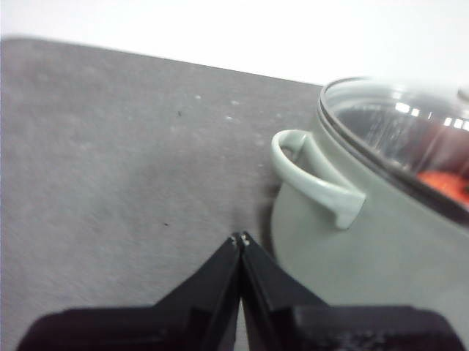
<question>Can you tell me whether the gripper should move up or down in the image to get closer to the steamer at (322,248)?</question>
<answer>down</answer>
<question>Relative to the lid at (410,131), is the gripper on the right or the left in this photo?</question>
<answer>left</answer>
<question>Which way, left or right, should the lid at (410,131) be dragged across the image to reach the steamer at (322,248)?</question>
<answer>left</answer>
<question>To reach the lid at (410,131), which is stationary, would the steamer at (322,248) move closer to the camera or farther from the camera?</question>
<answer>farther</answer>
